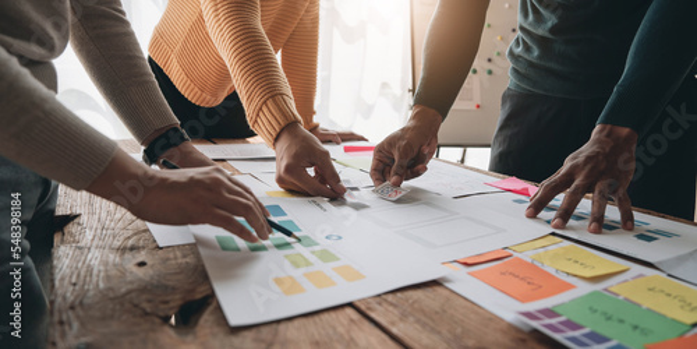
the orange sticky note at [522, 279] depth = 344 mm
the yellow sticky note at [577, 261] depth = 379 mm
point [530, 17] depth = 752 mm
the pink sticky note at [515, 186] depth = 628 mm
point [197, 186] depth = 357 mm
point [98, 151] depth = 325 mm
